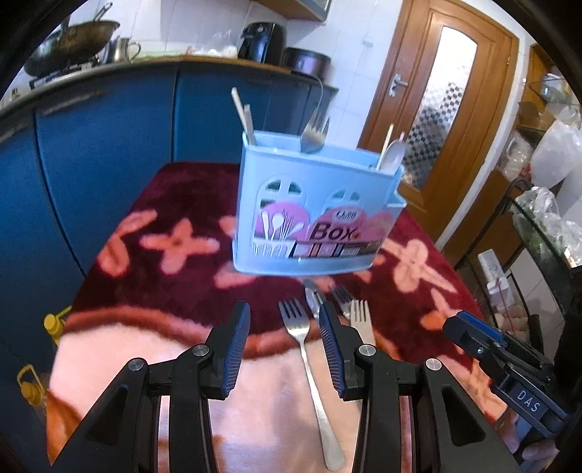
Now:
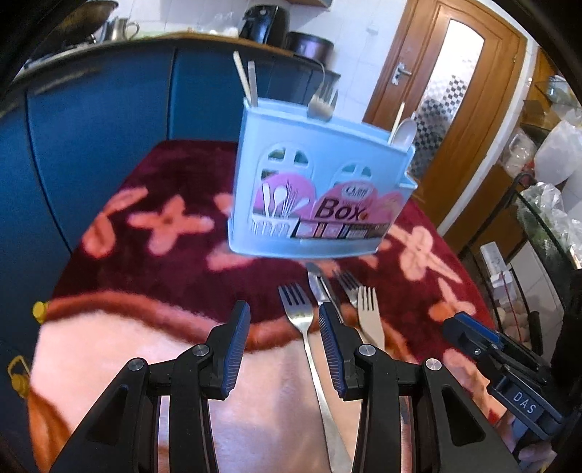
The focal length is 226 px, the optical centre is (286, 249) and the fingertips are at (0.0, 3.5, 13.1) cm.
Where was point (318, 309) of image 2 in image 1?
[314, 320]
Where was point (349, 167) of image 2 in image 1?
[338, 194]
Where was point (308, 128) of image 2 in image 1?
[300, 162]
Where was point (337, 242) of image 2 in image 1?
[332, 260]
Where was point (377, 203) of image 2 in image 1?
[367, 223]
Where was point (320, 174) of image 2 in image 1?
[313, 201]
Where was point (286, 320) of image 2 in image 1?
[285, 331]
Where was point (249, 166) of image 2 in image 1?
[249, 196]
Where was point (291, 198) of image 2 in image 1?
[287, 223]
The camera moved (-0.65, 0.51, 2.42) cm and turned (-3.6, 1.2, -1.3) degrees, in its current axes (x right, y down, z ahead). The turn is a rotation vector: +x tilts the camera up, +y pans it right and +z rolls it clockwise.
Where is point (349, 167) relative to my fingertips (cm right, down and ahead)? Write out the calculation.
Match in image 1: (338, 194)
Lens distortion: too large to triangulate
Estimated depth ≈ 16.8 cm
Right of the camera ≈ 5.0 cm
Down from the camera ≈ -6.6 cm
Offset = (right, down, depth) - fingertips = (5.0, -6.6, 16.8) - (0.0, 3.5, 13.1) = (5.0, -10.1, 3.7) cm
Between the fingers? no
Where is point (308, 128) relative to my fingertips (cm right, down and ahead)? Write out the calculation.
Match in image 1: (300, 162)
Lens distortion: too large to triangulate
Estimated depth ≈ 14.1 cm
Right of the camera ≈ 1.5 cm
Down from the camera ≈ -8.4 cm
Offset = (right, down, depth) - fingertips = (1.5, -8.4, 14.1) - (0.0, 3.5, 13.1) = (1.5, -11.9, 1.0) cm
Between the fingers? no
